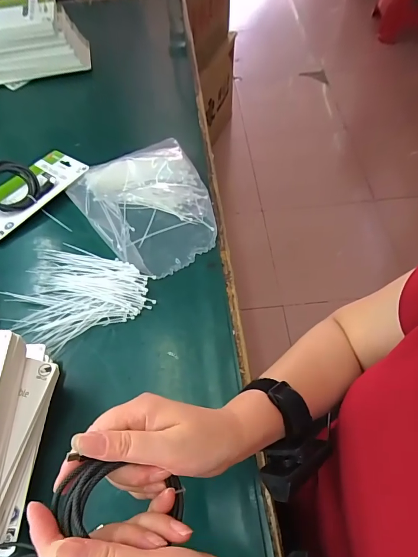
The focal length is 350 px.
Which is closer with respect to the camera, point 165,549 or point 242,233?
point 165,549

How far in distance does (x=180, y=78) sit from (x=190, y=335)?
544 millimetres

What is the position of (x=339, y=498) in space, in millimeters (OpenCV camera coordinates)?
(121, 205, 287)

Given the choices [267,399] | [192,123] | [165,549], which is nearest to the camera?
[165,549]

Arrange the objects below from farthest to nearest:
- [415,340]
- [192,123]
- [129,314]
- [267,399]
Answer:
[192,123] > [129,314] > [267,399] > [415,340]

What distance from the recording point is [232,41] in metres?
1.847

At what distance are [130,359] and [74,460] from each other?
20.3cm

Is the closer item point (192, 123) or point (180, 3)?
point (192, 123)

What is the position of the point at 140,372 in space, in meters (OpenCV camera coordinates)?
(-0.081, 0.115, 0.396)

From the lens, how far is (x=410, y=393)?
23.5 cm

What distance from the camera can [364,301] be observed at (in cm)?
37.4

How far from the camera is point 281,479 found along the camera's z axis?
0.853ft

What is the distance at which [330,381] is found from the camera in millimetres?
343

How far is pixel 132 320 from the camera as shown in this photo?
43.6 cm

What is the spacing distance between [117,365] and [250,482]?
20.0cm

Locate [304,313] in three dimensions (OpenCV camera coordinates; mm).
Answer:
(361, 162, 1367)

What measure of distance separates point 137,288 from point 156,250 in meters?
0.068

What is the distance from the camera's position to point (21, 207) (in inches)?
21.25

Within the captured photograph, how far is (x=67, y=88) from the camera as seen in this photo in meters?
0.766

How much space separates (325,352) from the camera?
0.354m

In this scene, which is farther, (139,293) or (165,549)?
(139,293)

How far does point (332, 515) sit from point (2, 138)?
0.857 metres

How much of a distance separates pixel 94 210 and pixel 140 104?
13.88 inches
